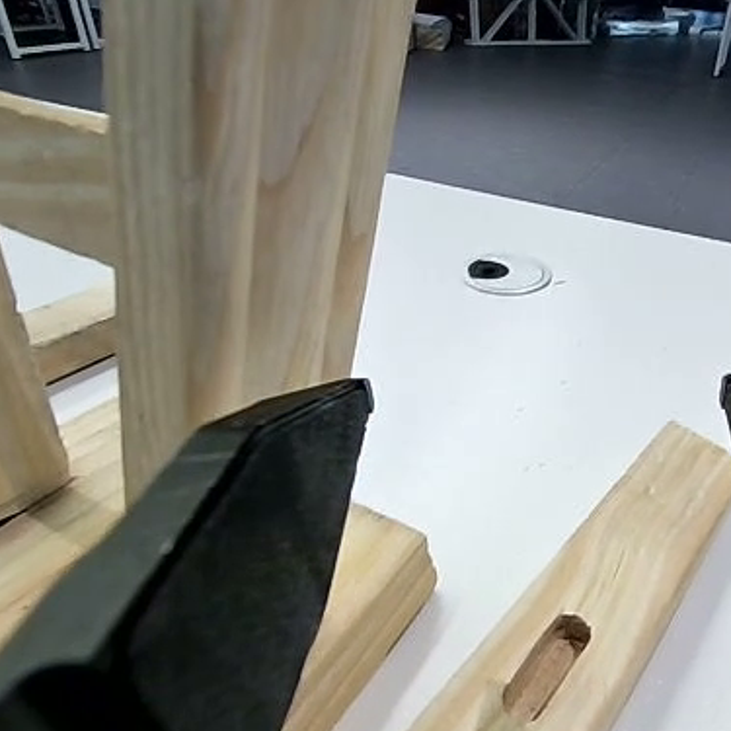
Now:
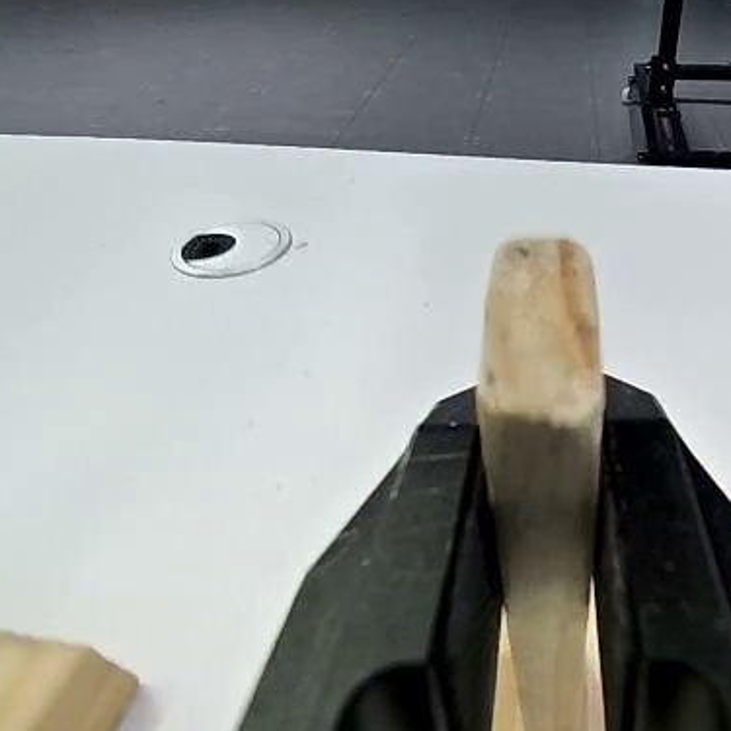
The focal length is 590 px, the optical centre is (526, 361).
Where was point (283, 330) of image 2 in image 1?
[544, 341]
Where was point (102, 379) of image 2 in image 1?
[406, 347]
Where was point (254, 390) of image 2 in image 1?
[520, 381]
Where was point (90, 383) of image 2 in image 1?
[398, 348]
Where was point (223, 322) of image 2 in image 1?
[497, 326]
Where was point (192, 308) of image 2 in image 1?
[473, 312]
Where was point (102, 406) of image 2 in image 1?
[406, 366]
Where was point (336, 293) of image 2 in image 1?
[587, 322]
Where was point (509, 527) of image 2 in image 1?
on the gripper
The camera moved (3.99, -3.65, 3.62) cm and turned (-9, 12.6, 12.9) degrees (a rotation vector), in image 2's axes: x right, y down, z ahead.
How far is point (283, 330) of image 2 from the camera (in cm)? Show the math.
Same point in image 1: (544, 341)
Lens distortion: small
Without the rotation = (544, 341) rotated by (9, -12.6, -12.9) degrees = (397, 257)
Disparity in x = 397 - 283 = 114 px
Pixels from centre = 397 - 526 = -129 px
Depth = (focal length · move right - pixels from centre · move ahead) / disparity = (590 · 3.99 - (-129) · 3.62) / 114 = (2354.1 - (-466.98)) / 114 = 2821.08 / 114 = 24.7 cm
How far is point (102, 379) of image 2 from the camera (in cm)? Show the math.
Same point in image 1: (406, 347)
Lens distortion: small
Without the rotation = (406, 347) rotated by (9, -12.6, -12.9) degrees = (249, 294)
Disparity in x = 249 - 102 = 147 px
Pixels from centre = 249 - 526 = -277 px
Depth = (focal length · move right - pixels from centre · move ahead) / disparity = (590 · 3.99 - (-277) · 3.62) / 147 = (2354.1 - (-1002.74)) / 147 = 3356.84 / 147 = 22.8 cm
